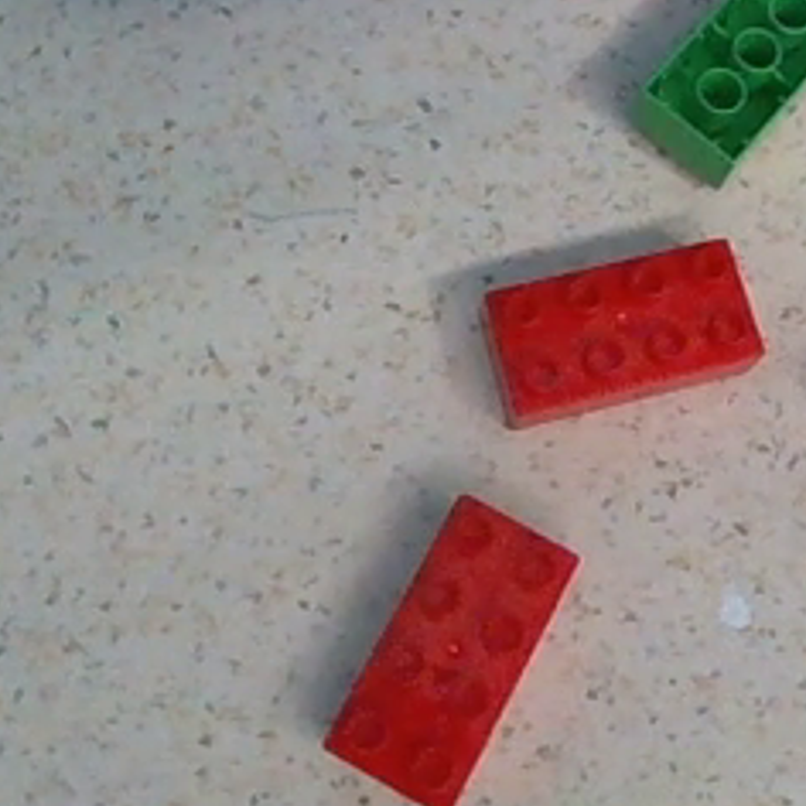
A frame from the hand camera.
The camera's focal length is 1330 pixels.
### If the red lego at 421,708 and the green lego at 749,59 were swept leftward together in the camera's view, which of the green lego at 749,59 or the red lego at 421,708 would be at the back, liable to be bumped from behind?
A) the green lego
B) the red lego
A

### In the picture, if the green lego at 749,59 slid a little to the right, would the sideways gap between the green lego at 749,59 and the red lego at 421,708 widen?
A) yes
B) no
A

